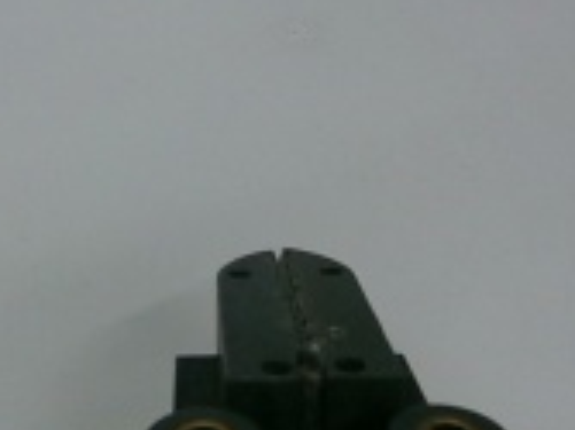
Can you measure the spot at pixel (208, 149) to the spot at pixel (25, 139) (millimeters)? 37 mm.
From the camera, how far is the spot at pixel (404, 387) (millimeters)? 77 mm.
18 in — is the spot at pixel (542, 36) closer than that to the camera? Yes.
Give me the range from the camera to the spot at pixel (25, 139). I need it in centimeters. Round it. 14 cm.
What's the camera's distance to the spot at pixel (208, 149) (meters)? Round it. 0.14 m.
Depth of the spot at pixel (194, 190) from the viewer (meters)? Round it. 0.13 m.
